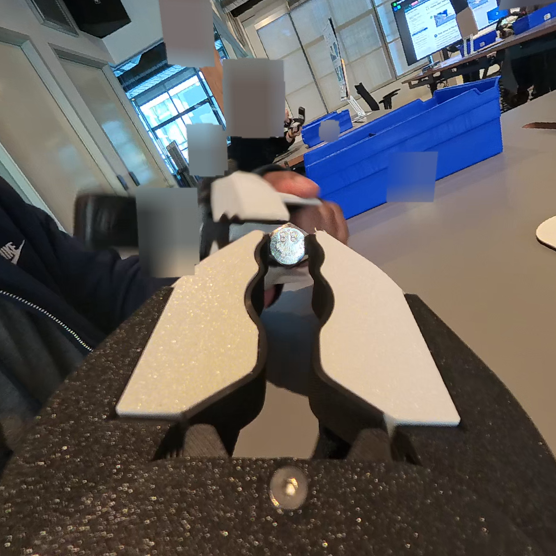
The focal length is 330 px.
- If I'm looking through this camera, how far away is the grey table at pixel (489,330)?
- 21.3 cm
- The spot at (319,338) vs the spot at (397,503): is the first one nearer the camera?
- no
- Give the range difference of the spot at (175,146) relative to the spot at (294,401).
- 161.7 cm
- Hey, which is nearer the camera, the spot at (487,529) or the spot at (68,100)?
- the spot at (487,529)
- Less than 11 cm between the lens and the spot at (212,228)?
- no
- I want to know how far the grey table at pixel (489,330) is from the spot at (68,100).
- 353.0 cm
